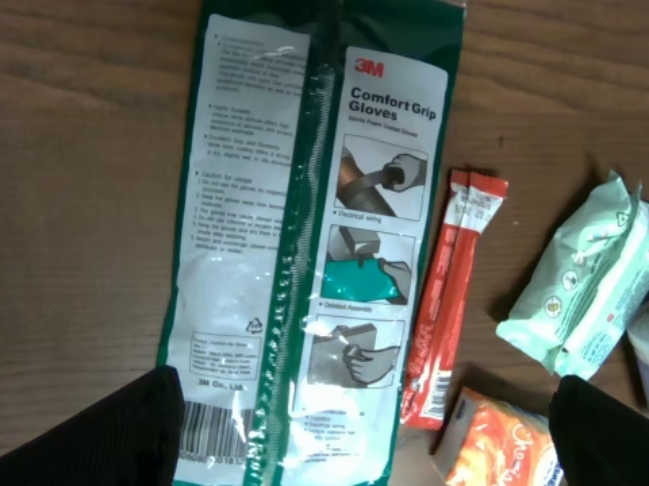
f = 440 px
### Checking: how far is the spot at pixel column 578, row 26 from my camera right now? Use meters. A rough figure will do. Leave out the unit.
0.26

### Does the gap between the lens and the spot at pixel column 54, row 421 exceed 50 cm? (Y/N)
N

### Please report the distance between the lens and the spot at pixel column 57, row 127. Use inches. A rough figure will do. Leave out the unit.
9

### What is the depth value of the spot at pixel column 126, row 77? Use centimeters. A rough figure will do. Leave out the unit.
23

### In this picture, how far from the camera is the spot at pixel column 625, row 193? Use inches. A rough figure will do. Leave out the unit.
10

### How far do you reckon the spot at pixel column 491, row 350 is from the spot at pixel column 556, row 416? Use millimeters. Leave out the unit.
188

